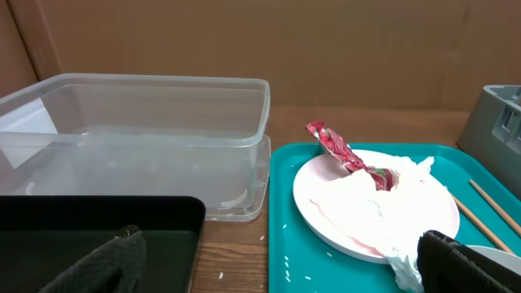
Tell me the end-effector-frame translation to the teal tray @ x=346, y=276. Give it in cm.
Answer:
6.0 centimetres to the right; 16.1 centimetres down; 11.4 centimetres forward
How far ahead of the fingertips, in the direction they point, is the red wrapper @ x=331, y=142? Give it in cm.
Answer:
Approx. 26.7 centimetres
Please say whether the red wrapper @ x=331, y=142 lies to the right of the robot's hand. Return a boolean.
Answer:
True
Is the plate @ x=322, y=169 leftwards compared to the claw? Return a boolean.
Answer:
False
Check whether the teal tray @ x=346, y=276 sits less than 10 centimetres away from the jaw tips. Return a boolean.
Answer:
False
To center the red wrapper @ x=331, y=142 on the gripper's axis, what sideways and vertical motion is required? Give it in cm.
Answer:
6.4 centimetres to the right; 9.6 centimetres down
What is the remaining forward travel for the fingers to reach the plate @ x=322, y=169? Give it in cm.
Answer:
Approx. 25.9 centimetres
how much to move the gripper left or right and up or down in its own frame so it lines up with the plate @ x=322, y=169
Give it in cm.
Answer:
5.3 centimetres to the right; 13.4 centimetres down
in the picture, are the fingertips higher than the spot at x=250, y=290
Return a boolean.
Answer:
True
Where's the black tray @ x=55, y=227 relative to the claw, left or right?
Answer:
Left
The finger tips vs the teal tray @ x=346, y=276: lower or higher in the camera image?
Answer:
Higher
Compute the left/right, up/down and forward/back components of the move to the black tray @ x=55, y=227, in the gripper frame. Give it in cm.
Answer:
24.0 centimetres to the left; 14.3 centimetres down; 15.8 centimetres forward
